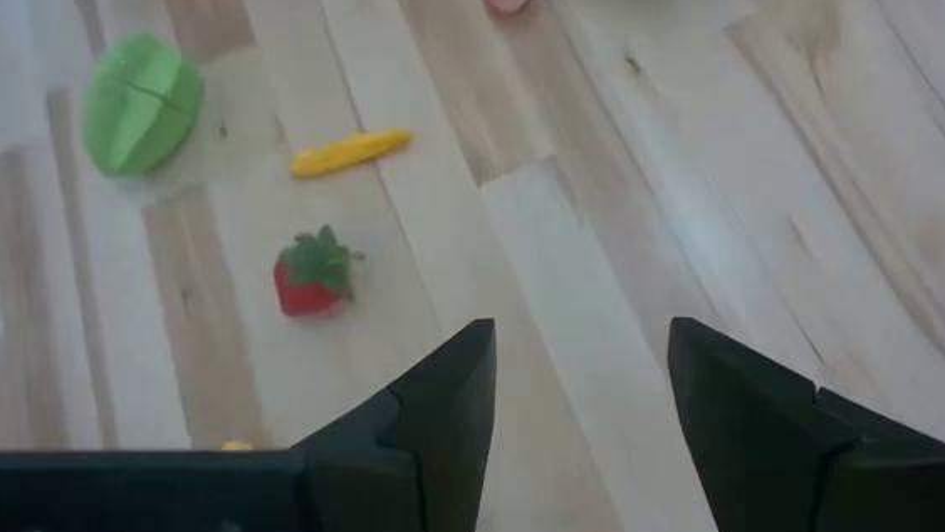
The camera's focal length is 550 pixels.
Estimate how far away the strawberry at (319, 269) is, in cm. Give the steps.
Real span ≈ 4.4 cm
Endpoints: (275, 285), (361, 256)
Span in pixels = √((361 − 275)² + (285 − 256)²) = 91 px
Depth = focal length × real span ÷ span in pixels = 550 × 4.4 ÷ 91 = 26.6 cm
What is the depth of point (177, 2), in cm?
33.9
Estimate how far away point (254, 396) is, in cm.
26.6
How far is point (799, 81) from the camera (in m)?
0.279
